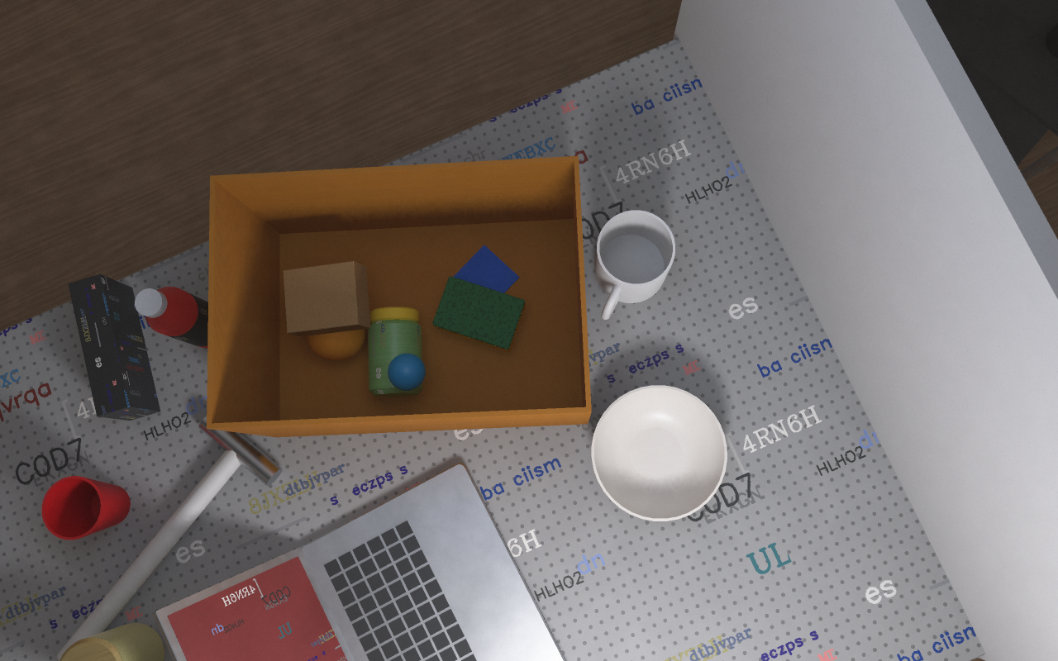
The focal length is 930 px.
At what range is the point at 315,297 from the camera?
1.044m

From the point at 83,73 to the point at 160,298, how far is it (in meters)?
1.178

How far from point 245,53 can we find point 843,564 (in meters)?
1.520

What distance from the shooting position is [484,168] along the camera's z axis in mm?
955

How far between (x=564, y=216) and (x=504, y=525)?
1.254 feet

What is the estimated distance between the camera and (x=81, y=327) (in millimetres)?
1083

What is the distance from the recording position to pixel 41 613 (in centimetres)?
111.6

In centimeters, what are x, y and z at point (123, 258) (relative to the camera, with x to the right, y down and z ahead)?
(-81.1, -14.5, 186.1)

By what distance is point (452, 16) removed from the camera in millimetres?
1909

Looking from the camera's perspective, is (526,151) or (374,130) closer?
(526,151)

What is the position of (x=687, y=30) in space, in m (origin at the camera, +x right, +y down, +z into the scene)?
(0.195, -0.370, 1.148)

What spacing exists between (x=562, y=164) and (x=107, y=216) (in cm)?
128.1

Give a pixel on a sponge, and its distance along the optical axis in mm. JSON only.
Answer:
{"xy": [479, 314], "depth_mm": 1112}

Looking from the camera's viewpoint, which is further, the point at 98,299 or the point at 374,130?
the point at 374,130

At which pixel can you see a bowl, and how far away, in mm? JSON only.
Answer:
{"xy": [659, 453], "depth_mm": 1108}

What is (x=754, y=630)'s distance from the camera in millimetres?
1076

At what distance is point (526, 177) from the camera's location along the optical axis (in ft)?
3.247

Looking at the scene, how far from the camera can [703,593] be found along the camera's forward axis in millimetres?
1085
